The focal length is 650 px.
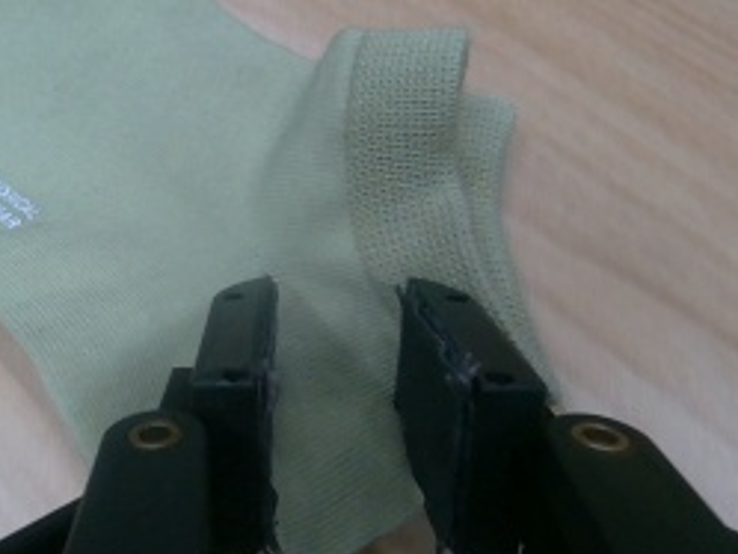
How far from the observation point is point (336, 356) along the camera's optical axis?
98 mm

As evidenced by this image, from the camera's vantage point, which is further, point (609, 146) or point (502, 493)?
point (609, 146)

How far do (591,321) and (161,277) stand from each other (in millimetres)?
77

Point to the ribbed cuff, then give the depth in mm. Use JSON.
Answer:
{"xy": [419, 117], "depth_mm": 99}

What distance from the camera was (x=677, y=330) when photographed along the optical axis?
0.12 m

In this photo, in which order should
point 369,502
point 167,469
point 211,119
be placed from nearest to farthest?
1. point 167,469
2. point 369,502
3. point 211,119

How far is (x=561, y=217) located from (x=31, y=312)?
0.10 meters

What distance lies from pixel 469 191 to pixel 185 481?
0.221 ft

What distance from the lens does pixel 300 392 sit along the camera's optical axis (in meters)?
0.10

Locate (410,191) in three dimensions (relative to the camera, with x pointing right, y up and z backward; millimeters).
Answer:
(6, 13, -101)

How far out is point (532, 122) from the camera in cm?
13.9

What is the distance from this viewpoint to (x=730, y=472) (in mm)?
116

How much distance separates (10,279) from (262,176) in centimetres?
4.5

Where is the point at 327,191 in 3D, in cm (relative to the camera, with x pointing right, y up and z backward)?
(-0.7, 1.3, -10.1)

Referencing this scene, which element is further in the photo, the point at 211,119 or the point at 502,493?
the point at 211,119

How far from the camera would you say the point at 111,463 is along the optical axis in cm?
6.0

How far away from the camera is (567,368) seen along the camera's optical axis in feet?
0.39

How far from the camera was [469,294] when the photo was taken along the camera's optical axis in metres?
0.10
